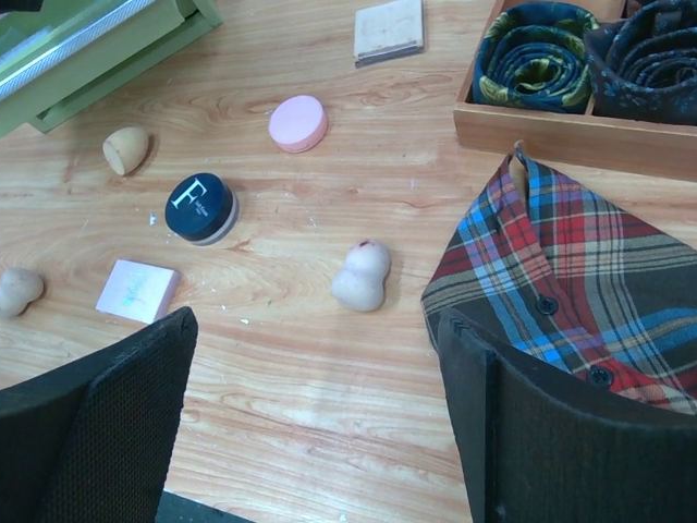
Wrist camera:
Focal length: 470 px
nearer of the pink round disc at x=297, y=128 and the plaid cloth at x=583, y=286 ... plaid cloth
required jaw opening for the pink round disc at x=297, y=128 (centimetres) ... 5.4
